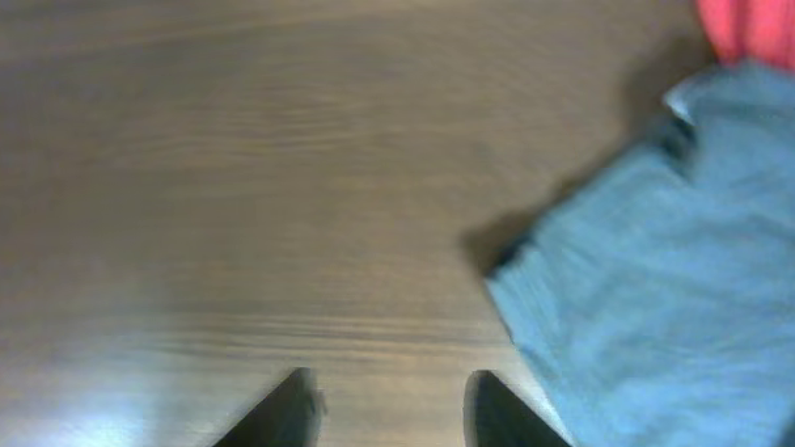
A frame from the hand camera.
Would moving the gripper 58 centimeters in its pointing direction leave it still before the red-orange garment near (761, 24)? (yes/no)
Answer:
No
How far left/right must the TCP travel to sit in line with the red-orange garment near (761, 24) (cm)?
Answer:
Right: 24.1 centimeters
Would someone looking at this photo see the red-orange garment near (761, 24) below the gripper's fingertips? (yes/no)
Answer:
No
